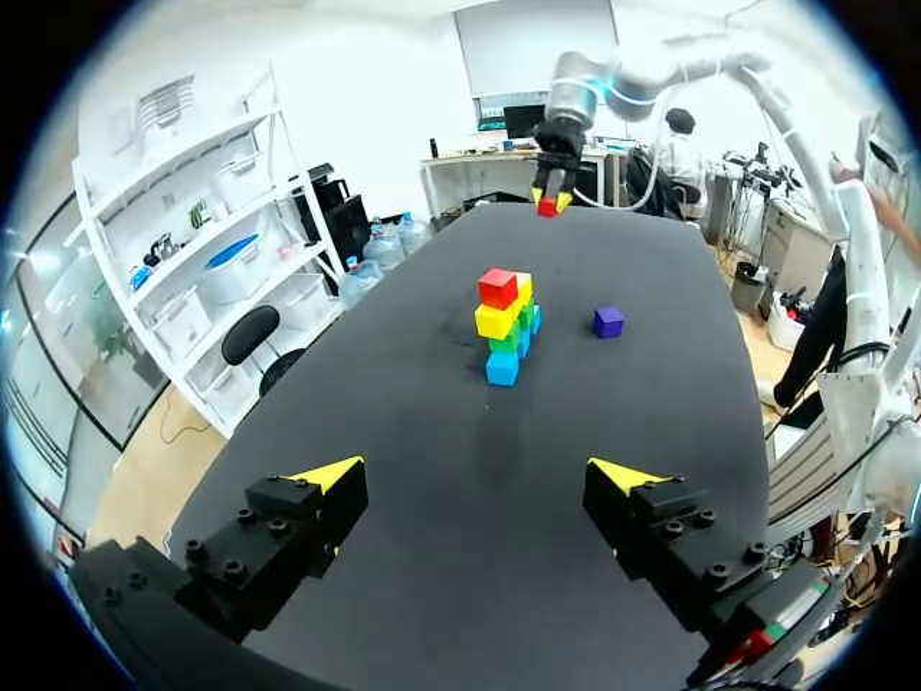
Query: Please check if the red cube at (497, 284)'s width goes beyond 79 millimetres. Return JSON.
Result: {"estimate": false}
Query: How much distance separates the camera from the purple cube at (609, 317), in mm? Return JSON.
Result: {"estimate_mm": 372}
